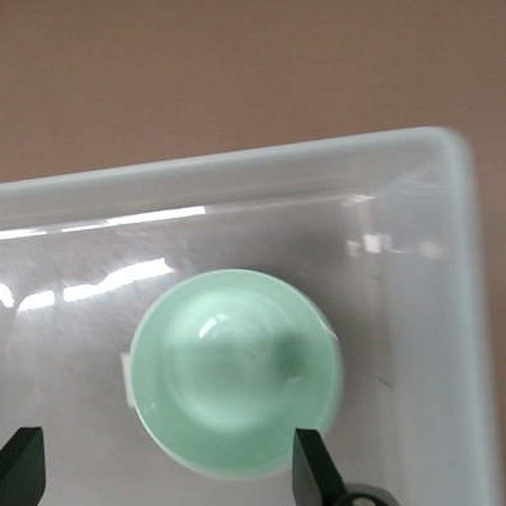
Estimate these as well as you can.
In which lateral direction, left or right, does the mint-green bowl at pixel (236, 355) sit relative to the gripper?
right

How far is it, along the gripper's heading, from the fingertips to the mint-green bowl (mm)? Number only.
161

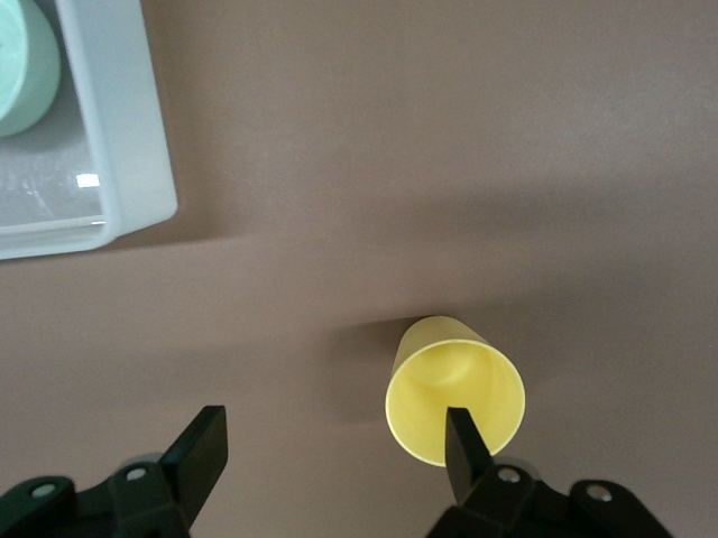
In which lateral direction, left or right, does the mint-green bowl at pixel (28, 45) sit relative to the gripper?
left

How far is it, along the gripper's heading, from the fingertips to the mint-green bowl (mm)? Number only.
95

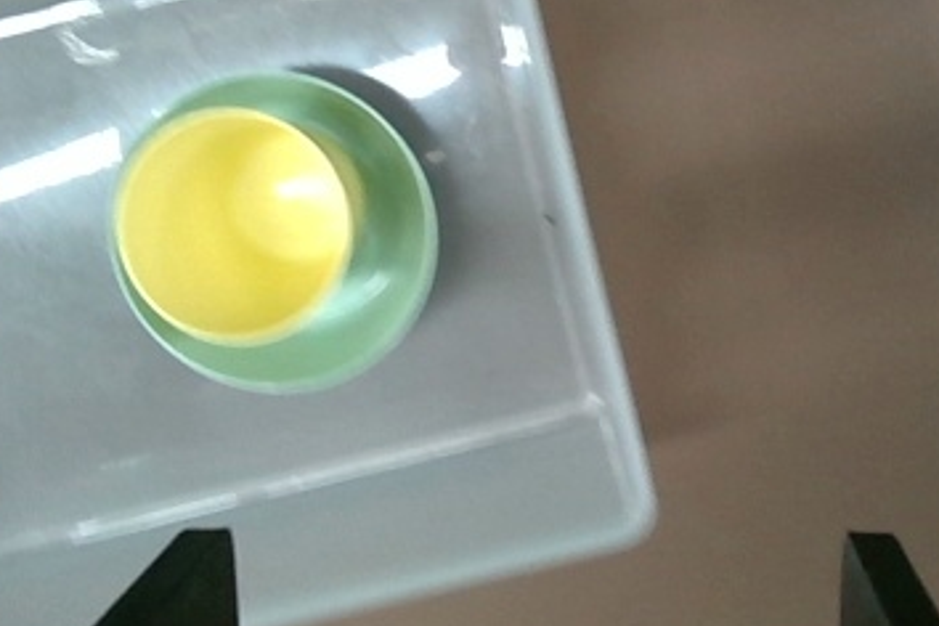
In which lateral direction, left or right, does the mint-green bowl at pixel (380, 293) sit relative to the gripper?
left

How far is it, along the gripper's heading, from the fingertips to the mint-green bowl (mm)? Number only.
225

